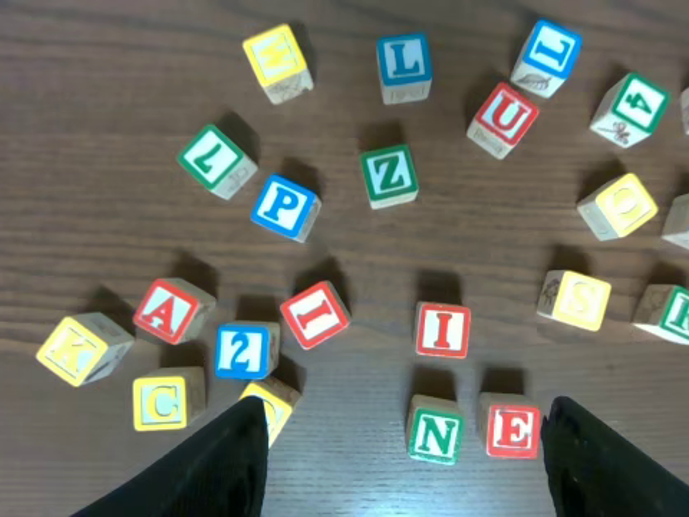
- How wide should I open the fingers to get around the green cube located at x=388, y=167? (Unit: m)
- 0.03 metres, roughly.
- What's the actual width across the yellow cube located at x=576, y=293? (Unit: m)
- Just about 0.04 metres.
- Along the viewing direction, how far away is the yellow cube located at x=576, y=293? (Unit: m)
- It's about 0.28 metres away.
